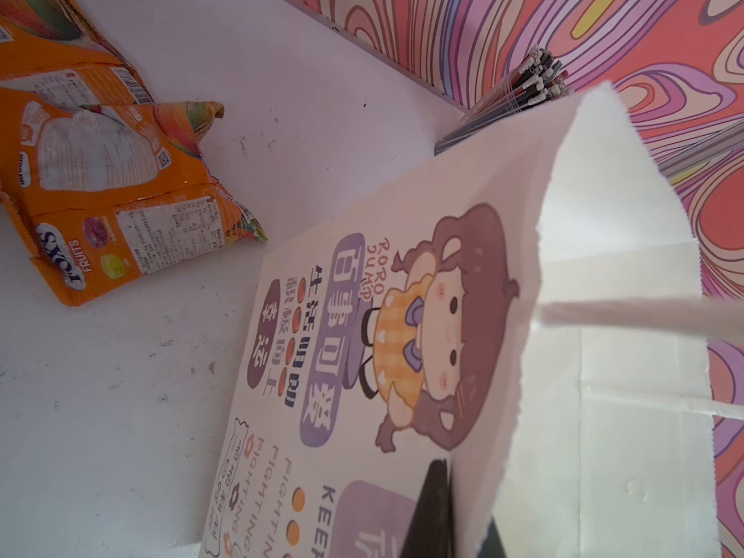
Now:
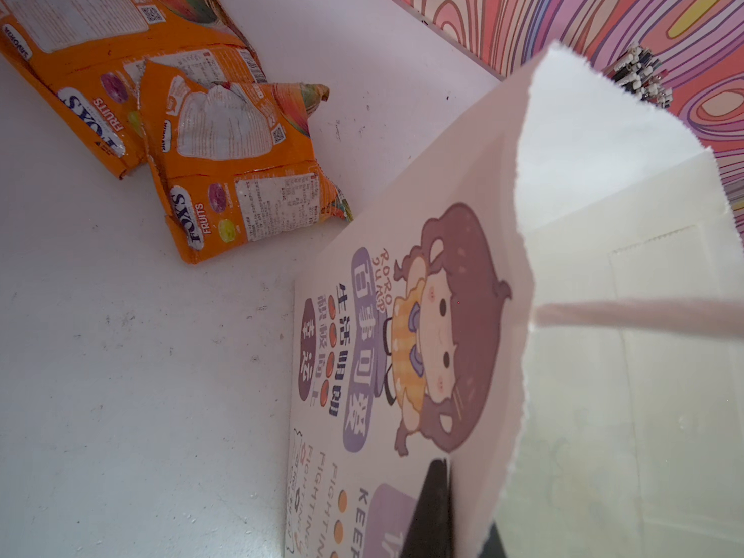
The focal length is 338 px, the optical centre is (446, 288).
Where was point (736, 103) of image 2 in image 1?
[641, 96]
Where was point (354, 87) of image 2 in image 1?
[259, 100]
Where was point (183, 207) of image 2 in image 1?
[54, 246]
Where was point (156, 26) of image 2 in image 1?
[1, 47]
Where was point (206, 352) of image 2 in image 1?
[102, 399]
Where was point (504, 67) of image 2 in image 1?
[424, 71]
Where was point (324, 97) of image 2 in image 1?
[219, 114]
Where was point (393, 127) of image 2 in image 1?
[306, 139]
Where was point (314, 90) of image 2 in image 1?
[205, 108]
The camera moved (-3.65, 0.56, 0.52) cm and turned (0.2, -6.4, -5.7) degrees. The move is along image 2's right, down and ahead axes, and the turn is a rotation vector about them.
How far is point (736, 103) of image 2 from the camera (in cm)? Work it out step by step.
Match in image 1: (641, 96)
Lens distortion: small, but non-square pixels can throw off triangulation
Depth ~ 58.9 cm
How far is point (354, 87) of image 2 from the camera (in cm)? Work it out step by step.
Match in image 1: (259, 100)
Lens distortion: small, but non-square pixels can throw off triangulation
Depth ~ 37.2 cm
